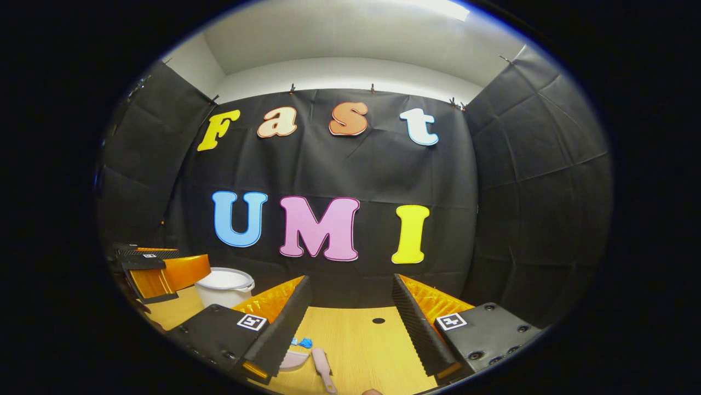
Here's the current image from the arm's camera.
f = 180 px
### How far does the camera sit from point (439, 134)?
84.2 cm.

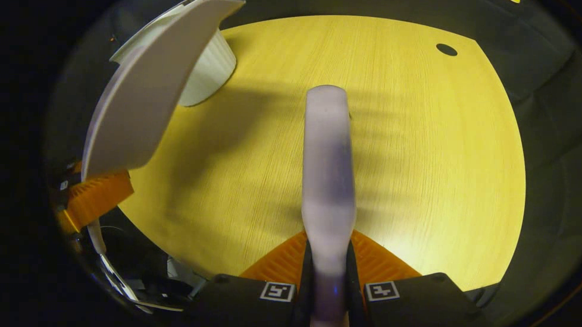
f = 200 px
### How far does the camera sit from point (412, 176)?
19.6 cm.

